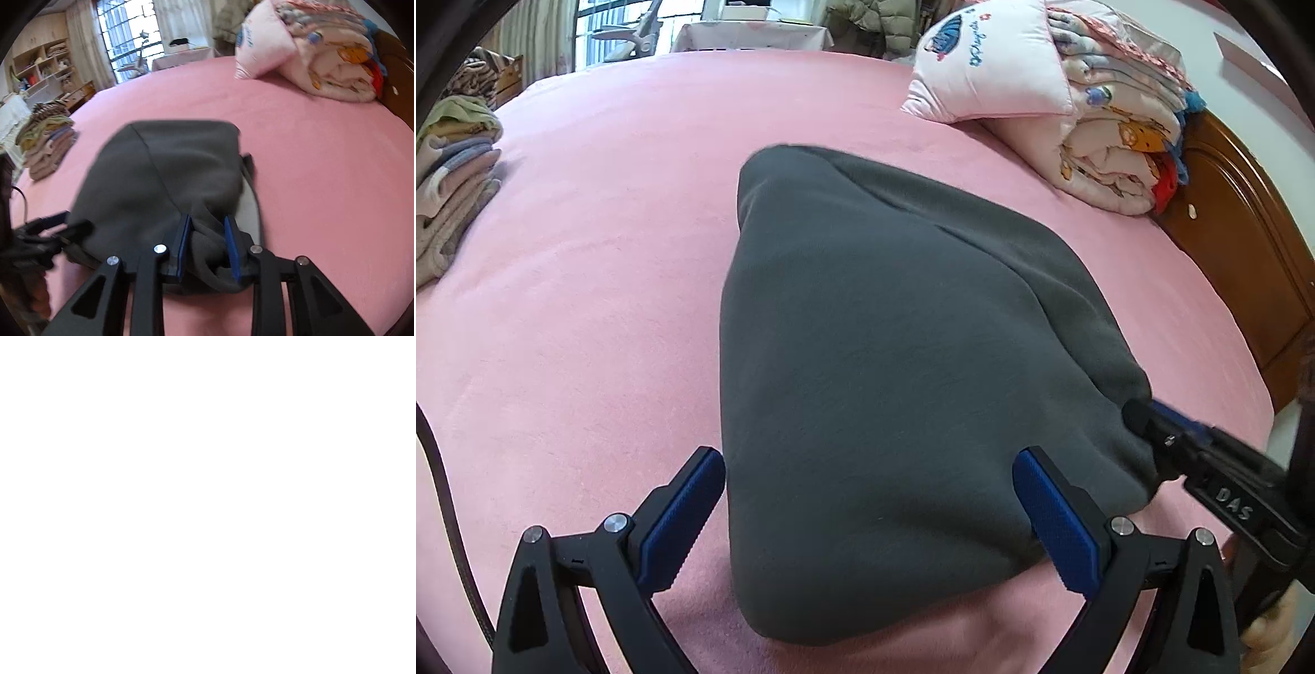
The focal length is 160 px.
I need to know which is nearer the camera, pixel 285,73 or pixel 98,235.
1. pixel 285,73
2. pixel 98,235
Answer:
2
which one is more distant the grey garment @ 165,175 or pixel 190,66
1. pixel 190,66
2. the grey garment @ 165,175
Answer:
1
Which of these is closer to the viewer: pixel 194,50 or pixel 318,91?
1. pixel 318,91
2. pixel 194,50
Answer:
1
Tell me how far into the scene pixel 181,56 sits, measured from the camera.
1. 34.6 inches
2. 50.1 inches
Answer:
2
Pixel 77,186 is how far from the camera?
1. 22.6 inches
2. 10.9 inches
Answer:
2
